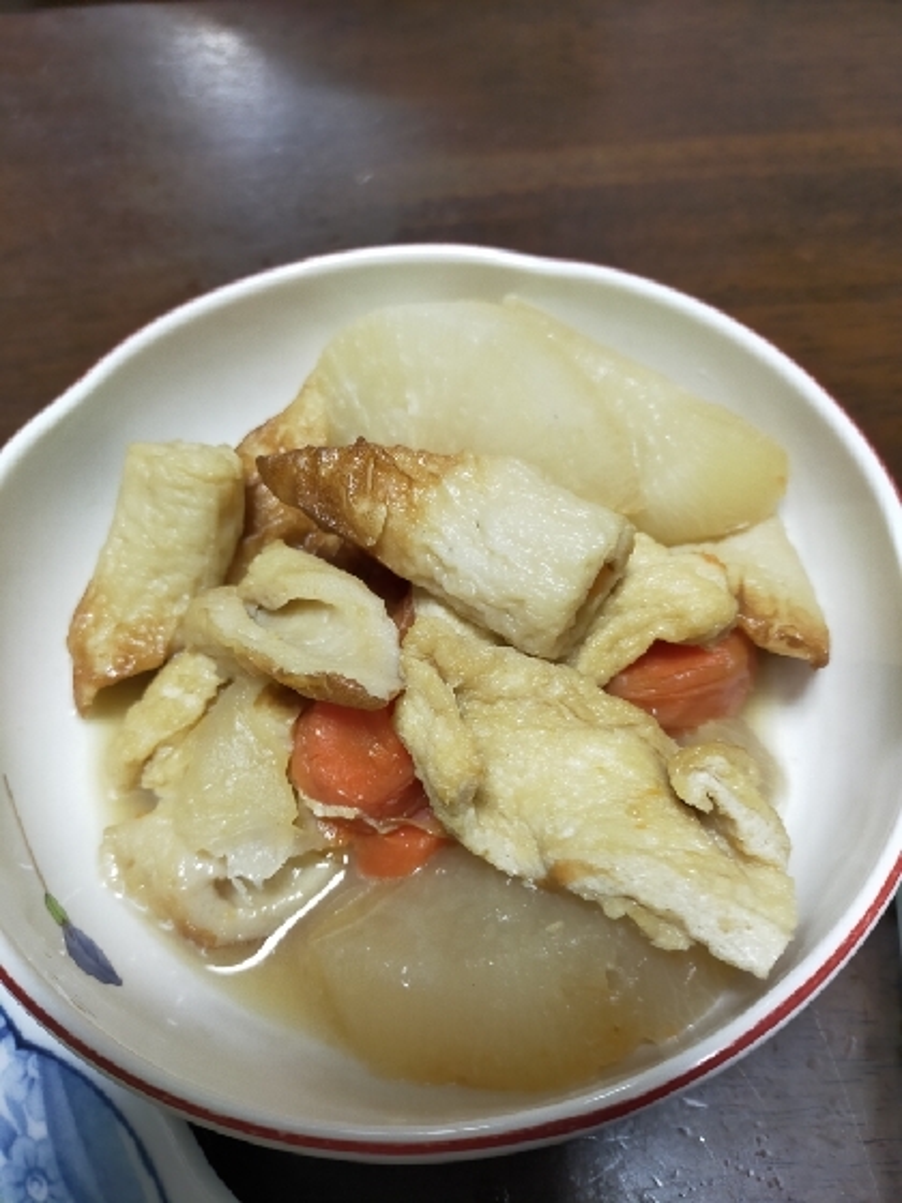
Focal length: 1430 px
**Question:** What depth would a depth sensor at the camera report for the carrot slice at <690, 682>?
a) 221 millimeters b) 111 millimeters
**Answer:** a

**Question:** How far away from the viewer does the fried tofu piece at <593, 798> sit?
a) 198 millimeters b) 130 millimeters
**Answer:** a

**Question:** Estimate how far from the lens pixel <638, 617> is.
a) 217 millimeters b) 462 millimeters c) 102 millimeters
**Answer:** a

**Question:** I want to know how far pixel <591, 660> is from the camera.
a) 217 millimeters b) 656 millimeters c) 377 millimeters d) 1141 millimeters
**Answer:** a

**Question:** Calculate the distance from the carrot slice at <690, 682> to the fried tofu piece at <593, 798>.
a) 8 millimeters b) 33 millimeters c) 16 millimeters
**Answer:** b

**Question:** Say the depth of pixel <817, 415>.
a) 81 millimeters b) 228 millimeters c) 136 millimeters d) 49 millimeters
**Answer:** b

